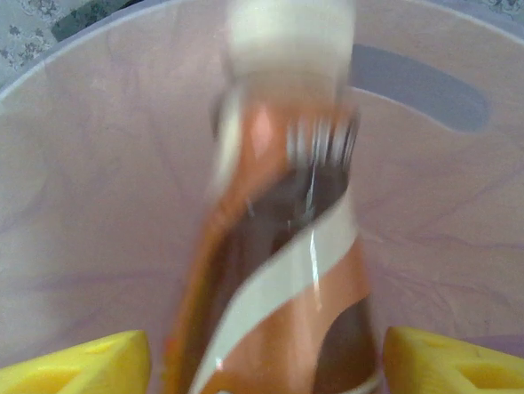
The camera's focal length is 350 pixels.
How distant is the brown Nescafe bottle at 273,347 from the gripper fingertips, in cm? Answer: The brown Nescafe bottle at 273,347 sits 2.5 centimetres from the gripper's fingertips.
